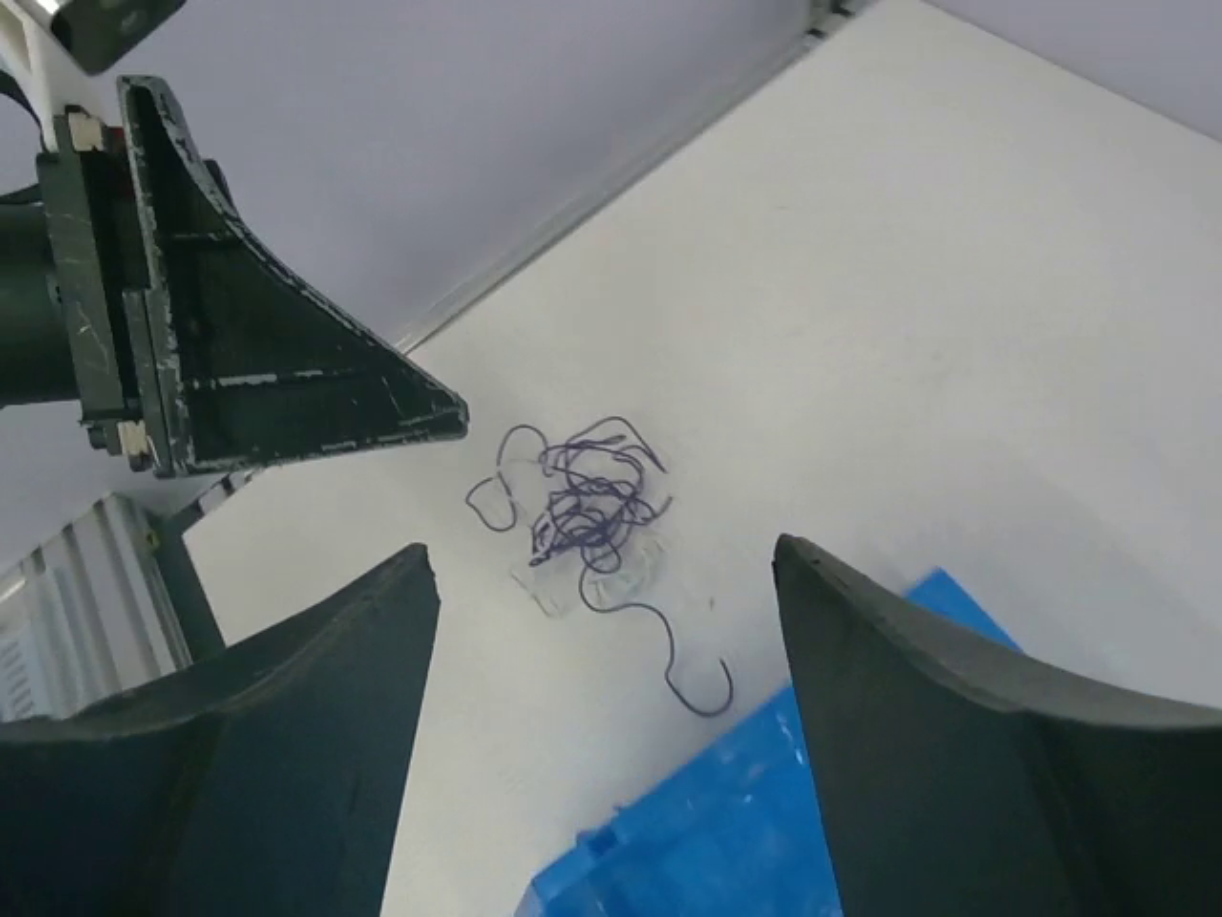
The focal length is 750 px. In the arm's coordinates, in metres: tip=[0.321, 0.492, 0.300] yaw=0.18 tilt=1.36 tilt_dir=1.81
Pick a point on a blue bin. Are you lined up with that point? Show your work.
Blue bin: pixel (722, 841)
Going straight down, the gripper lands at: (749, 733)
Error right in the image: about -0.017 m
Error up in the image: about -0.051 m
Image right, in the arm's axes = (cos(yaw), sin(yaw)) = (cos(0.18), sin(0.18)) = (0.984, 0.179)
Image up, in the arm's axes = (-sin(yaw), cos(yaw)) = (-0.179, 0.984)
Move = error right * image right + error up * image up = -0.017 * (0.984, 0.179) + (-0.051) * (-0.179, 0.984) = (-0.008, -0.053) m
Goal = tip + move = (0.321, 0.492) + (-0.008, -0.053) = (0.313, 0.439) m
Distance to move = sqrt((-0.008)^2 + (-0.053)^2) = 0.054 m
Lined up (within 0.02 m)? 0.054 >= 0.02, so no
